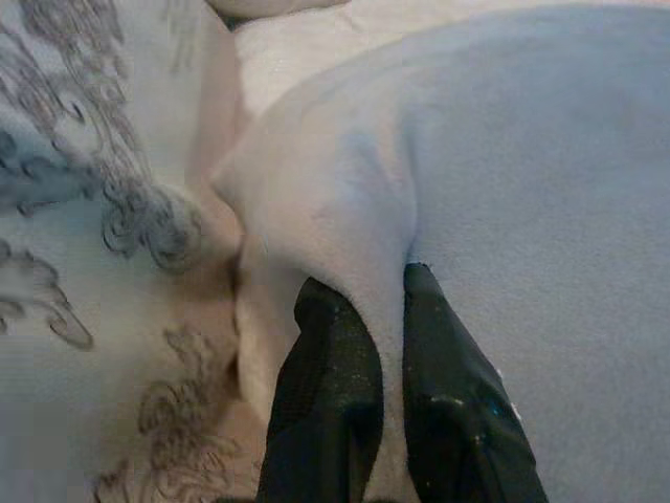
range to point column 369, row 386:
0.062 meters
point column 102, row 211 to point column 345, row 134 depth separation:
0.072 meters
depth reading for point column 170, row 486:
0.184 meters
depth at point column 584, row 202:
0.115 meters
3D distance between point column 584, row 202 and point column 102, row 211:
0.178 meters
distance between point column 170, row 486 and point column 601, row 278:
0.183 meters
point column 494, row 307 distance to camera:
0.096 meters
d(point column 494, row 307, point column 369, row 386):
0.046 meters
